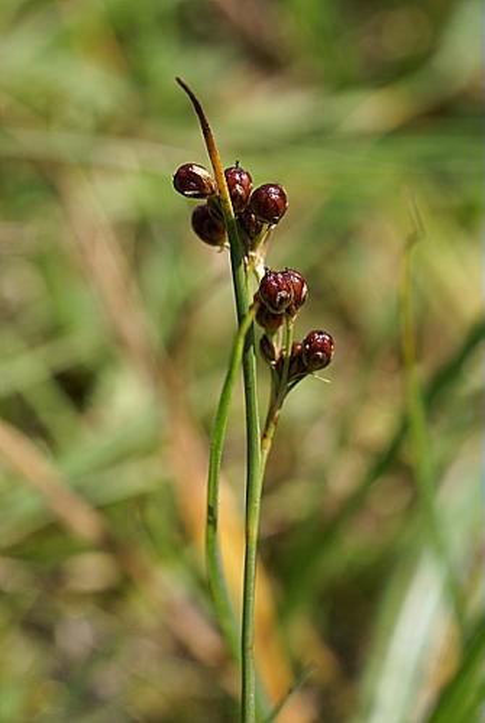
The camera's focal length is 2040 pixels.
Operator: What distance separates the glossy seed capsule located at (275,291) from the camera? No need to be exact.
Robot: Around 13 cm
Operator: Depth to the dark red seed capsule located at (238,187), please. No need to be exact.
Robot: Around 13 cm
Operator: How far into the scene is the seed capsule cluster located at (272,282), counting from the camera? No need to be exact.
Robot: Around 13 cm
